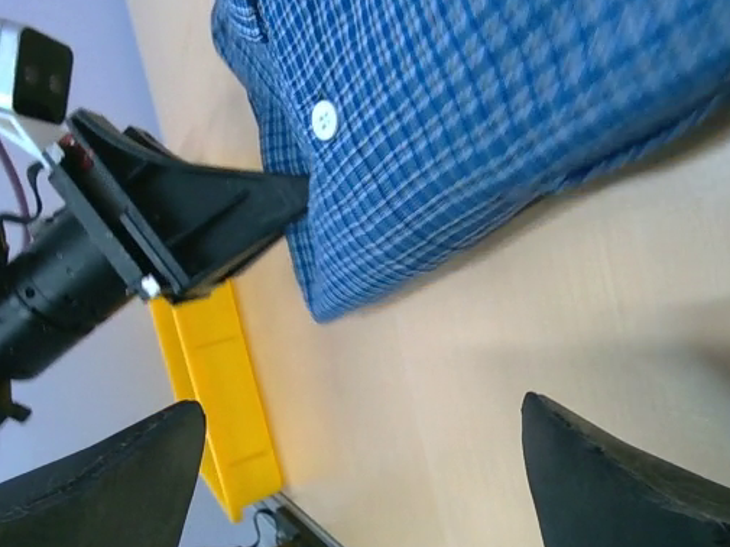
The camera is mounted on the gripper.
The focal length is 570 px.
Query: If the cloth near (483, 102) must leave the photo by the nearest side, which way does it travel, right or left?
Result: right
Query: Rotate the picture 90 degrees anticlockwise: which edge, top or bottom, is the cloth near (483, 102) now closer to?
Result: top
